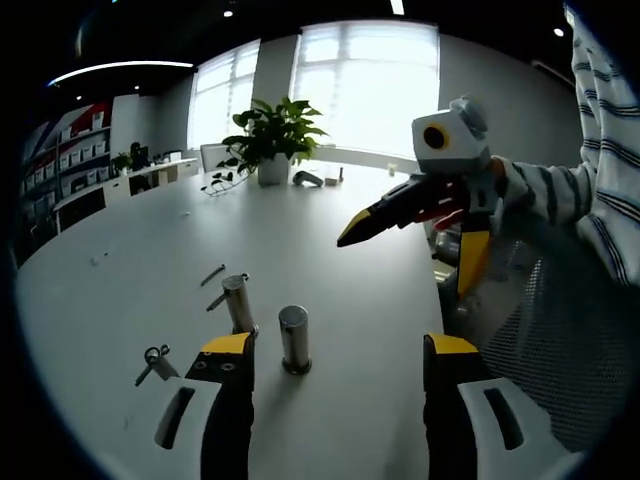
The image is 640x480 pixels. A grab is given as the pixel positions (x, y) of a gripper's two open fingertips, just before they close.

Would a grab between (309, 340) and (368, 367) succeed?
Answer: No

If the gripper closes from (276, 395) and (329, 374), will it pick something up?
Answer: No

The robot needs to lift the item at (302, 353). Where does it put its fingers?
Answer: [[266, 341], [322, 340]]

